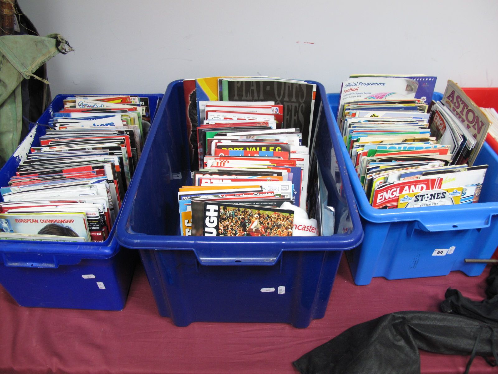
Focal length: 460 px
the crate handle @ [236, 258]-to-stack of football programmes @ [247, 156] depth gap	27 cm
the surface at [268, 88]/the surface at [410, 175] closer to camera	The surface at [410, 175]
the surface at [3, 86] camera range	97 cm
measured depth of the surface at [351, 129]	104 cm
